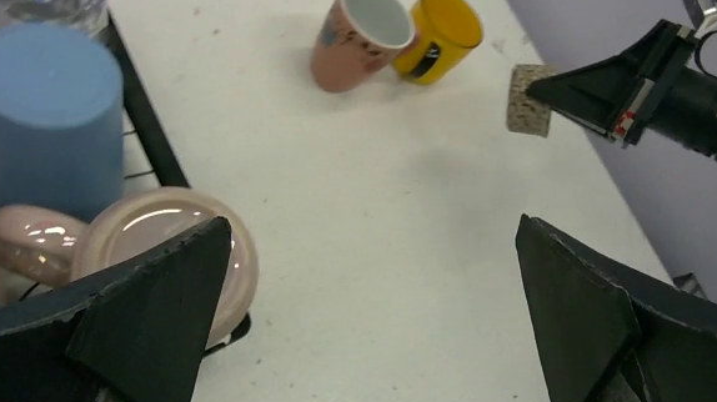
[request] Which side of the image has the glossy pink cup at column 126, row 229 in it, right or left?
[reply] Left
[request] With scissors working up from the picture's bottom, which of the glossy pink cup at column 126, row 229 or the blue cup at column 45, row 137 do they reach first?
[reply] The glossy pink cup
